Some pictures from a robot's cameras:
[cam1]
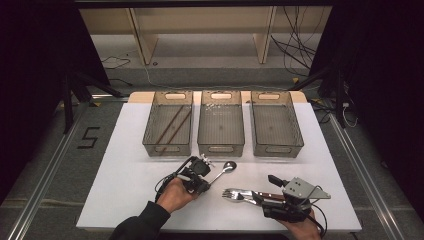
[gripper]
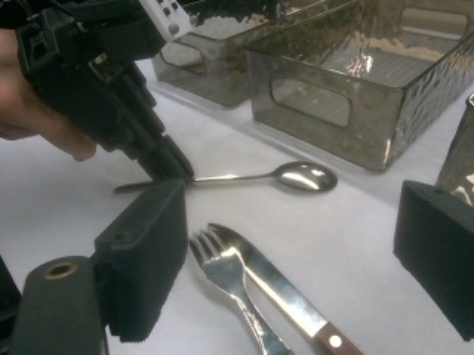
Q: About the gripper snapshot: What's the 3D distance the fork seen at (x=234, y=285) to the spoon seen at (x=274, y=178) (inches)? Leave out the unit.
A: 4.4
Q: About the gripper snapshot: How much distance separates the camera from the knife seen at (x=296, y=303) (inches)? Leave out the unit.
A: 7.2
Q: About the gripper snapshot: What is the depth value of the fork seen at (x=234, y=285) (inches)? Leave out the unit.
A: 7.3
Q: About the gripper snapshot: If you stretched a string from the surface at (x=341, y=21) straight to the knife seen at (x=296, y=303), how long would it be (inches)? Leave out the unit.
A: 14.0
